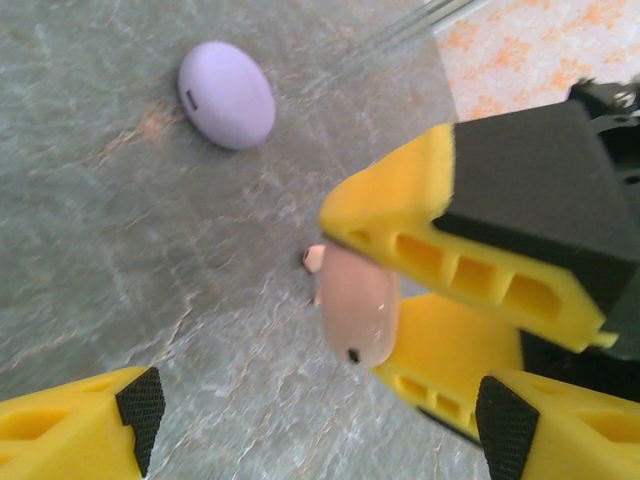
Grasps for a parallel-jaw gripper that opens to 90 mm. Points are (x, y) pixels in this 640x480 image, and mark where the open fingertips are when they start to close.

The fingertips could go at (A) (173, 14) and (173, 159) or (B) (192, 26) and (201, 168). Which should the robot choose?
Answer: B

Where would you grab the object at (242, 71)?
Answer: [[168, 33], [262, 166]]

